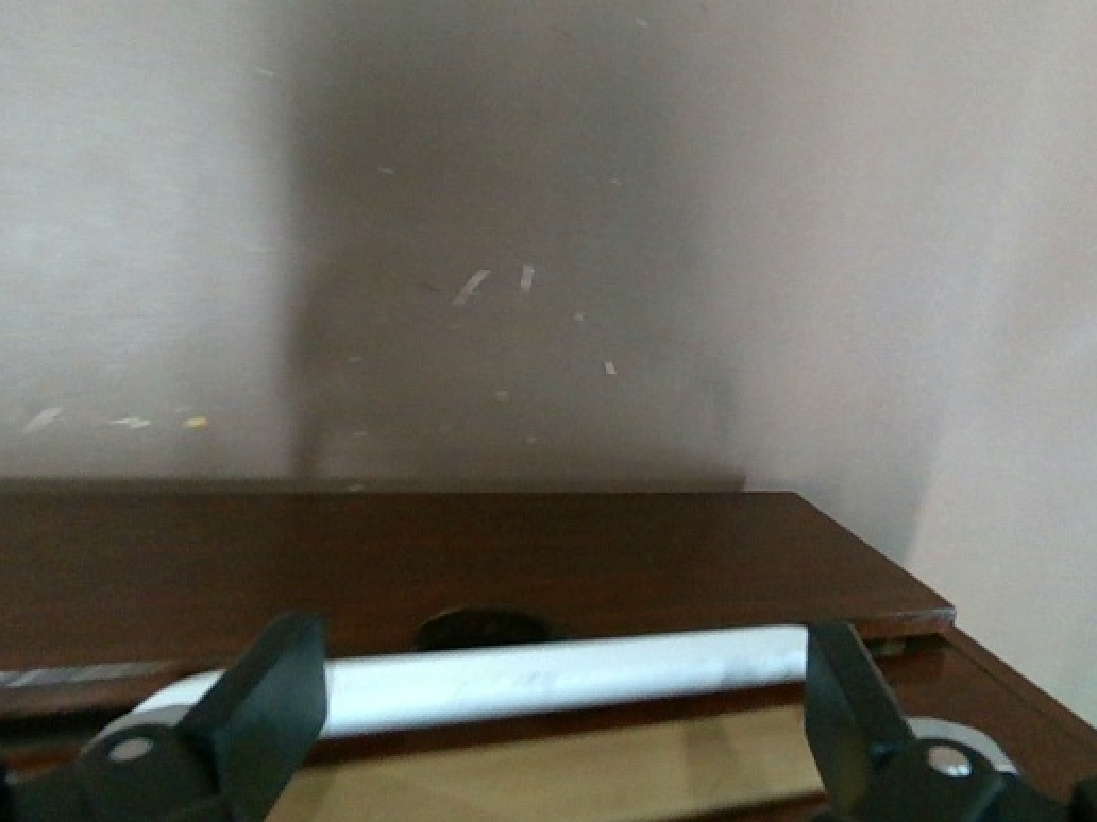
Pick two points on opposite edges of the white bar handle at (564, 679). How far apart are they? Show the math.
True span: about 1.4 cm
Edges: (560, 642), (568, 709)
Span in the image = sqrt((568 - 560)^2 + (709 - 642)^2) = 67 px
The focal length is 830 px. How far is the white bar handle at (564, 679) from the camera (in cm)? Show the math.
Distance from the camera = focal length * true span / span in the image = 830 * 1.4 / 67 = 17.3 cm
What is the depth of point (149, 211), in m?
0.259
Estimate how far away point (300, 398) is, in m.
0.292
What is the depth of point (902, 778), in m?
0.102
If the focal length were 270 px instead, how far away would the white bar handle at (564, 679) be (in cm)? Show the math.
Distance from the camera = focal length * true span / span in the image = 270 * 1.4 / 67 = 5.6 cm
